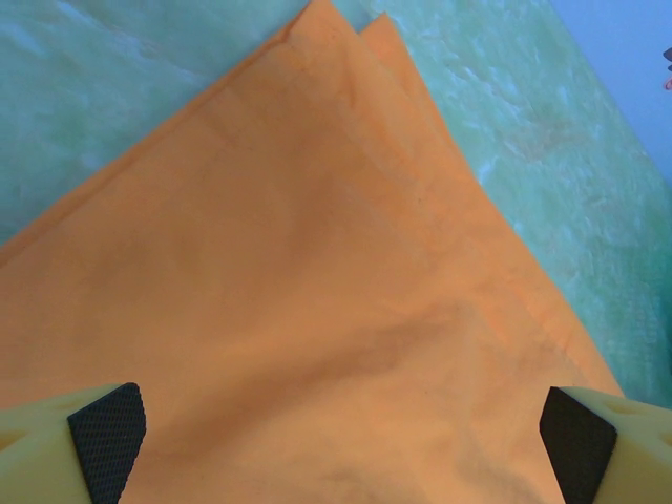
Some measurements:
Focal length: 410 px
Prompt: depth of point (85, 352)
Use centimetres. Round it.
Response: That's 16cm.

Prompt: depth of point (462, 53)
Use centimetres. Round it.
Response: Depth: 33cm.

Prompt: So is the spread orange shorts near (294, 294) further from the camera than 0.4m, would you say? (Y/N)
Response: N.

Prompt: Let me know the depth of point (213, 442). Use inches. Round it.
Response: I'd estimate 7in.

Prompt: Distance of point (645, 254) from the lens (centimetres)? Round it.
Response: It's roughly 48cm from the lens.

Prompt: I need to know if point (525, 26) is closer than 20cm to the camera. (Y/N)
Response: N.

